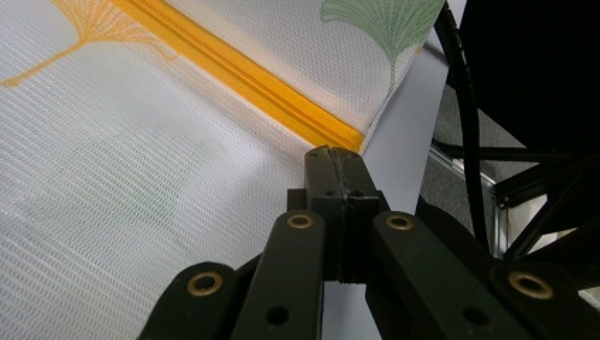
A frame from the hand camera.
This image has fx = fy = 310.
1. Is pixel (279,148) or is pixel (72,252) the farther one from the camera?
pixel (279,148)
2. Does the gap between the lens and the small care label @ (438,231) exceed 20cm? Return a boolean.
not found
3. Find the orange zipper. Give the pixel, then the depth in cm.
(241,75), 12cm
